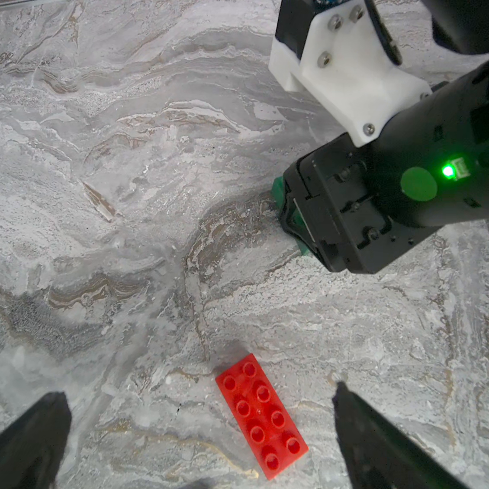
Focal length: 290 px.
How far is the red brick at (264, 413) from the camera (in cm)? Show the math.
Real size ≈ 3.2 cm
Edge pixels: (240, 428), (282, 404)
Apparent size = √((282 − 240)² + (428 − 404)²) = 48 px
Distance from the camera = focal length × real size ÷ apparent size = 290 × 3.2 ÷ 48 = 19.3 cm
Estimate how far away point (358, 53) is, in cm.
14.4
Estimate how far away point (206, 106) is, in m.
0.30
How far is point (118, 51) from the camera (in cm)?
34.5
